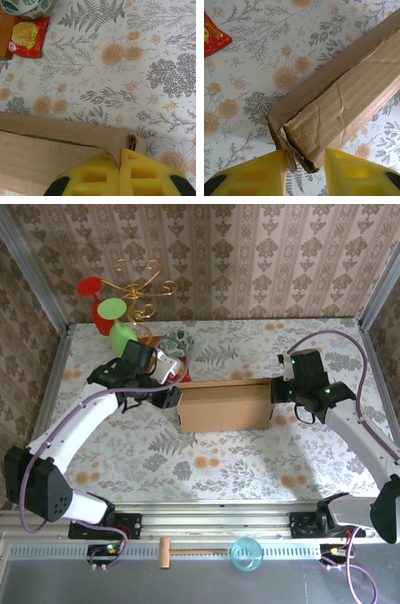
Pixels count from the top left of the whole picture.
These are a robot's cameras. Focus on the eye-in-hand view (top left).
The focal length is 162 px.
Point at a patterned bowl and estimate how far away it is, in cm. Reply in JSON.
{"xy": [27, 6], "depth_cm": 39.2}
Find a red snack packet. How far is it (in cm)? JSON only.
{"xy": [27, 36], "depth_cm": 35.7}
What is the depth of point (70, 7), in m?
0.377
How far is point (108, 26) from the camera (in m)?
0.336
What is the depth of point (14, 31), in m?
0.357
